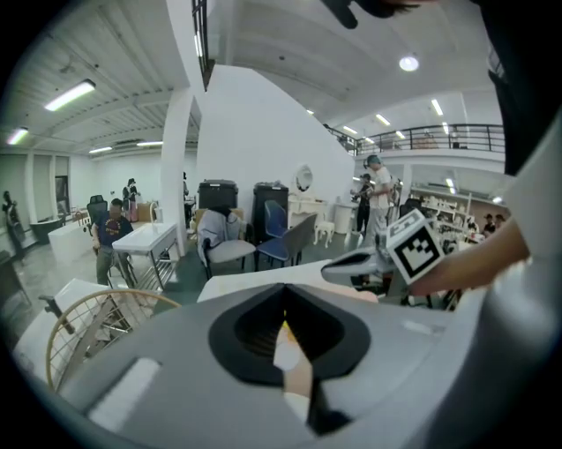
The spot at [203, 294] or the spot at [267, 186]: which one is nearer the camera? Answer in a sentence.
Between the spot at [203, 294] and the spot at [267, 186], the one more in the foreground is the spot at [203, 294].
From the camera's viewpoint, is the spot at [296, 124] closer in than the spot at [348, 186]?
yes
depth of the spot at [398, 153]
Answer in a sentence.
The spot at [398, 153] lies at roughly 3.06 m from the camera.
Is the spot at [333, 186] at less than 1 m from the camera?
no
Please report the distance between the lens and the spot at [350, 234]. Answer in a sentence.
The distance from the camera to the spot at [350, 234] comes out to 3.17 m.
